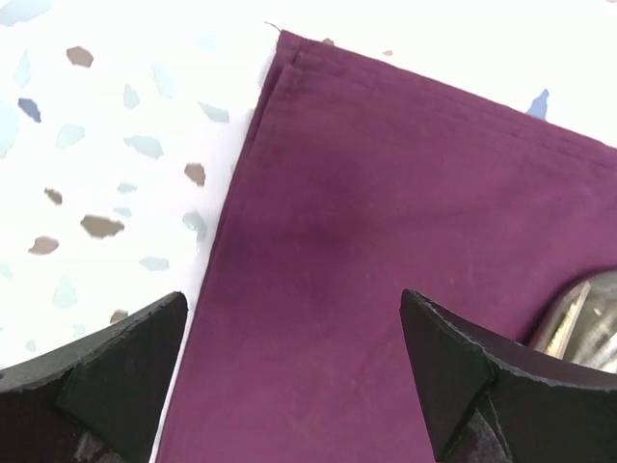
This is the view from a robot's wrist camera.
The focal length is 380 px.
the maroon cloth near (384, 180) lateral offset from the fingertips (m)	0.042 to the right
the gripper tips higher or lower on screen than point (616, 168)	lower
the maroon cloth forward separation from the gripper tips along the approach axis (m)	0.058
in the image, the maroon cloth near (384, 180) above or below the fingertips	above
